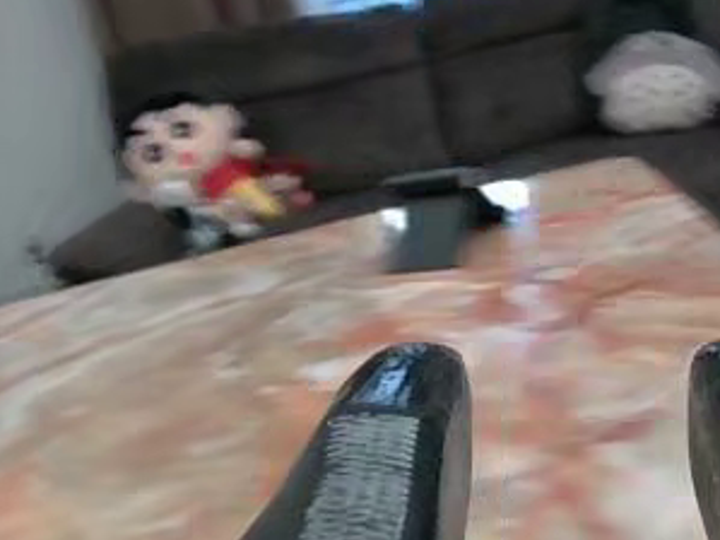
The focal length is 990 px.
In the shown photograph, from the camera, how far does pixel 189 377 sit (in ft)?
2.141

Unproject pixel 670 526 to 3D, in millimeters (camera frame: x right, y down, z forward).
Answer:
(114, 95, 344)

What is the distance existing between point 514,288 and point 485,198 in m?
0.168

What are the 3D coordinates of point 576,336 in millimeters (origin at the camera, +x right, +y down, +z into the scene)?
(121, 37, 534)

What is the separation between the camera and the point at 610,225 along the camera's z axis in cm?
72.4

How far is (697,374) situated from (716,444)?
0.43 inches

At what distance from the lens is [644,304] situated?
549 millimetres

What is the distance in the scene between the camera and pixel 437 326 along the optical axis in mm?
609

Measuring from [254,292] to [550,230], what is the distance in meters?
0.246

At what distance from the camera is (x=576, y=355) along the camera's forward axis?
1.671ft

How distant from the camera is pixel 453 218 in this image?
2.461ft

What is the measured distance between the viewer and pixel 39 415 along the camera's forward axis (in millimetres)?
663

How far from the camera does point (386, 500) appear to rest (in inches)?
2.57

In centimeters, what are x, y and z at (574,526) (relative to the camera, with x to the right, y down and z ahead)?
(8.2, 9.8, 36.3)

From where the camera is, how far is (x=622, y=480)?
15.05 inches
